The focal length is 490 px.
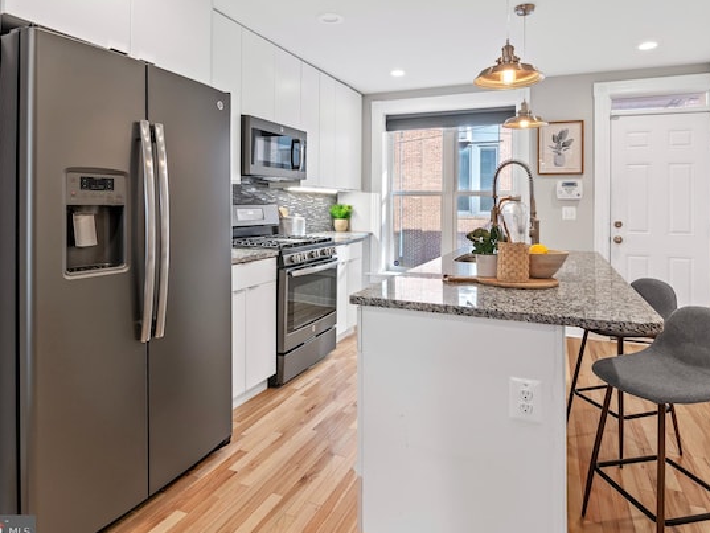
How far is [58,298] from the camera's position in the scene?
1.56 m

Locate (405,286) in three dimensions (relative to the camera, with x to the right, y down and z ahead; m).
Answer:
(0.18, 0.07, 1.73)

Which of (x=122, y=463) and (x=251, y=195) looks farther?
(x=251, y=195)

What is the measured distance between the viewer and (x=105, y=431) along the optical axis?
5.72ft

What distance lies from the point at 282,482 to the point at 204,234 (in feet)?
3.72

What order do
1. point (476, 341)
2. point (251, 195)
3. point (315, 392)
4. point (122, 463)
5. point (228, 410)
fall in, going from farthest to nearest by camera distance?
point (251, 195), point (315, 392), point (228, 410), point (122, 463), point (476, 341)

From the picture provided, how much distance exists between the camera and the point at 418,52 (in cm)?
379

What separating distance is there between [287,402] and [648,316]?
90.3 inches

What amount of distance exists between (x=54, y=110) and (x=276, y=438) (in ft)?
5.91

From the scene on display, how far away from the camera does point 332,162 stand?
14.9 ft

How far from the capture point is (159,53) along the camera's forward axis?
2.12 meters

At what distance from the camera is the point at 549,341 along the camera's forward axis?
130cm

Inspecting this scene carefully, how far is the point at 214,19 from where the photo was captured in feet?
9.81

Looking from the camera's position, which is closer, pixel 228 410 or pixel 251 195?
pixel 228 410

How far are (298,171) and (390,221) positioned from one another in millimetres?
1696

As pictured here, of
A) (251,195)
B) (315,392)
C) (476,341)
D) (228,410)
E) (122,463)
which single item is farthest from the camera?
(251,195)

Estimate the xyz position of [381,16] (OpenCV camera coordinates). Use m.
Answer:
(0.17, -1.58, 3.09)

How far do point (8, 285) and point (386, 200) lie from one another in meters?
4.07

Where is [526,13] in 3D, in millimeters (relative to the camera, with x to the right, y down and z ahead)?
(1063, -1561, 2994)

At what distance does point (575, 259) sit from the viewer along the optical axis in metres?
2.68

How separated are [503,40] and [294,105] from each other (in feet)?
5.34

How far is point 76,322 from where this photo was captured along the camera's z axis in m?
1.62

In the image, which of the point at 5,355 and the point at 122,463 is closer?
the point at 5,355
